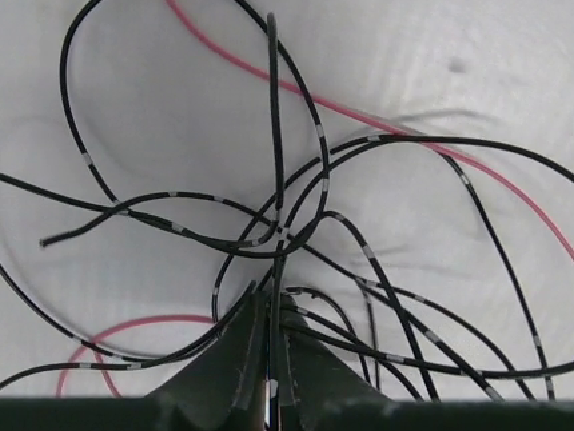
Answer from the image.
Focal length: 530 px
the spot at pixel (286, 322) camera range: 11.8 centimeters
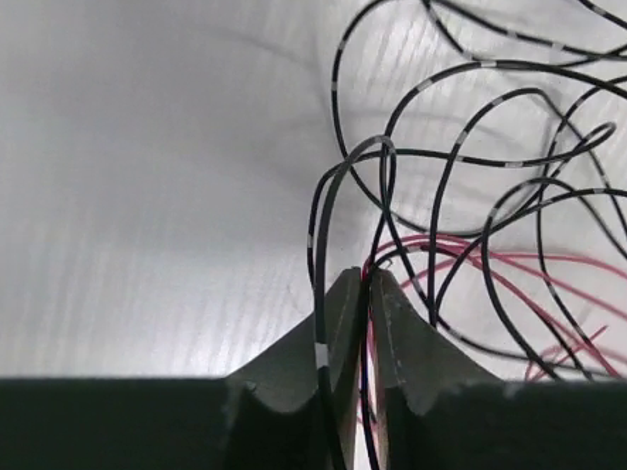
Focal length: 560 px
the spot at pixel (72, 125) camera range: 13.9 centimeters
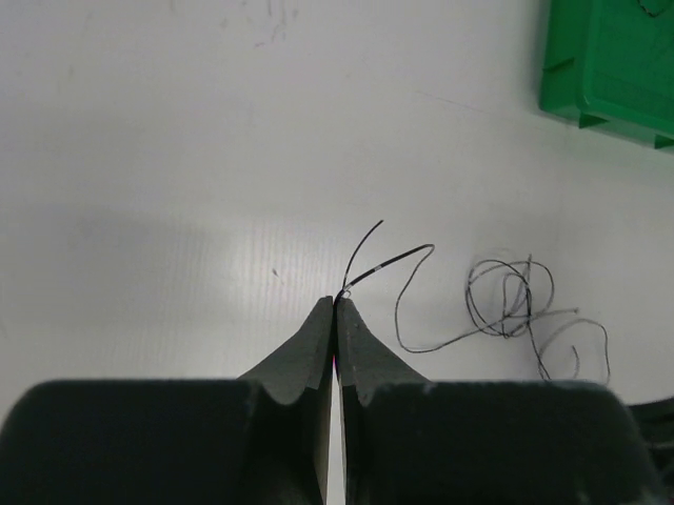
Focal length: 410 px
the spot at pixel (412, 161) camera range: 36.9 centimeters
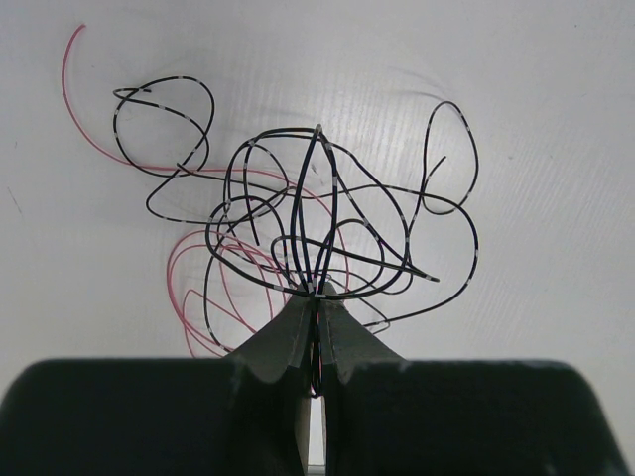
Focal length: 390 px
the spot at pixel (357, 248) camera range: 27.3 centimeters
